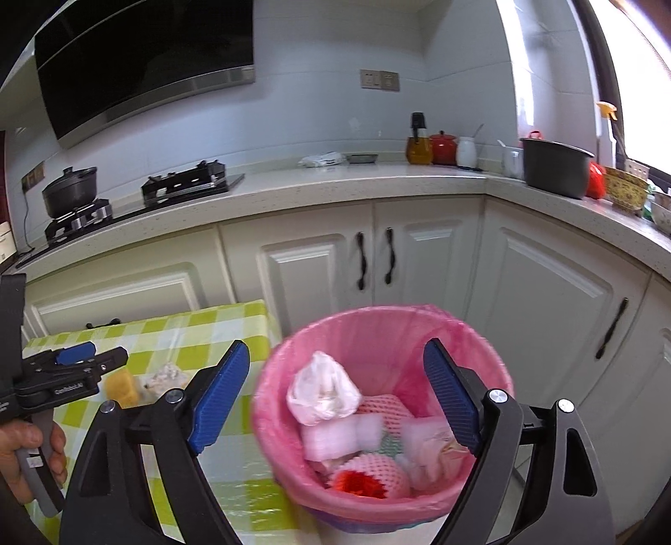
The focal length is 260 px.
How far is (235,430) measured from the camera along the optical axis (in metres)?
0.234

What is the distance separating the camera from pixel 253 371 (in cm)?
31.8

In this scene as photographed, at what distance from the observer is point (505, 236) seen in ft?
1.657

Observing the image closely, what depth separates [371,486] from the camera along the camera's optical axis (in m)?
0.195

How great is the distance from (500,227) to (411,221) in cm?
22.8

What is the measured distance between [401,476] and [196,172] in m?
0.712

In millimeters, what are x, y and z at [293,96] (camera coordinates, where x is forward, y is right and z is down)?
(804, -167, -692)

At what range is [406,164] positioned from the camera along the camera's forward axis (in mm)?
745

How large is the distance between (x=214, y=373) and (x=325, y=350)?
229 mm

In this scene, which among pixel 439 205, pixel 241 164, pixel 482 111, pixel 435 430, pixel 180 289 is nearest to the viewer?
pixel 435 430

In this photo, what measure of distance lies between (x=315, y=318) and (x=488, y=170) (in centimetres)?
72.2

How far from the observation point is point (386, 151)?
994 millimetres

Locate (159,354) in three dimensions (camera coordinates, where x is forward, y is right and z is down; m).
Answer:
(0.337, -0.293, 0.128)

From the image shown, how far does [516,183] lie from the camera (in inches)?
17.13

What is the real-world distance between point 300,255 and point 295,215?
0.268ft

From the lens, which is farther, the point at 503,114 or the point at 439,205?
the point at 503,114

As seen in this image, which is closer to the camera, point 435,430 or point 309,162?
point 435,430

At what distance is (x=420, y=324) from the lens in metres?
0.297

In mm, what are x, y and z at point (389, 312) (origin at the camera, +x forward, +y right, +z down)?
(307, 63, 44)

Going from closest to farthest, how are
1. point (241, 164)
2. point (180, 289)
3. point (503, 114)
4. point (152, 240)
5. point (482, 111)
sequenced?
point (152, 240) < point (180, 289) < point (503, 114) < point (482, 111) < point (241, 164)

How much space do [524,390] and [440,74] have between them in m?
1.172

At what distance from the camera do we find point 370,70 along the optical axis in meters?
0.813

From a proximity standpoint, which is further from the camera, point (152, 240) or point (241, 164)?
point (241, 164)
